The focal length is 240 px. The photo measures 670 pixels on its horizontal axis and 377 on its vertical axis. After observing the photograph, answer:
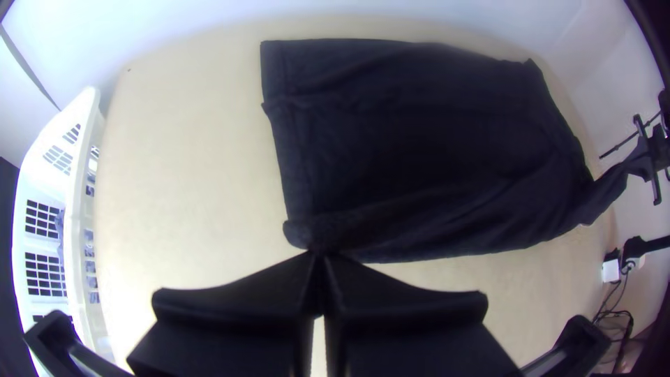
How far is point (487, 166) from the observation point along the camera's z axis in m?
0.27

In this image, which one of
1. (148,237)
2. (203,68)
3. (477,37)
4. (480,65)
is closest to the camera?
(148,237)

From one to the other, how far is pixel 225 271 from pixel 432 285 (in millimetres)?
202

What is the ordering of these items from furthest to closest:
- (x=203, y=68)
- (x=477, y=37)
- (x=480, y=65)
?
1. (x=477, y=37)
2. (x=480, y=65)
3. (x=203, y=68)

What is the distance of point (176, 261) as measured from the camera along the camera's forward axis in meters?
0.20

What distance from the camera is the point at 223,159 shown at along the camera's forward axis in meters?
0.24

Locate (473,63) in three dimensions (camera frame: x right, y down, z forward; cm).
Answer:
(29.0, -24.1, 33.3)

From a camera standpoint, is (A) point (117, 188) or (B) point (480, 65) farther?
(B) point (480, 65)

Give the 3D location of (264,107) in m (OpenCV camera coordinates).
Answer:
(-0.062, -0.099, 0.261)

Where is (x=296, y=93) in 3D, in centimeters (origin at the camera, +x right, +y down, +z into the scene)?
(-2.5, -11.9, 27.2)

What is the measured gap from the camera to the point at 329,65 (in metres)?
0.28

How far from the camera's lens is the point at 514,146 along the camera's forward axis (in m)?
0.28

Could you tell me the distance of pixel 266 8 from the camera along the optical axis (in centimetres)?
36.9

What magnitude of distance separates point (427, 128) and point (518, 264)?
0.22 m

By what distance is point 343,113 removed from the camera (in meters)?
0.27

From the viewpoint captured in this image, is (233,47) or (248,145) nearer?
(248,145)

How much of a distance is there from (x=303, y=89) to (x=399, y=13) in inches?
13.98

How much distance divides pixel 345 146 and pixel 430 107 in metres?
0.14

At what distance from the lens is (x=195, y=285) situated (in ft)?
0.64

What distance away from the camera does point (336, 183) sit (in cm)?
24.2

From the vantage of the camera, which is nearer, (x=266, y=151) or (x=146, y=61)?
(x=266, y=151)

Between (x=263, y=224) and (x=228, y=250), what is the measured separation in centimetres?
4.2

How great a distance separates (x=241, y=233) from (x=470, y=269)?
24.5 centimetres
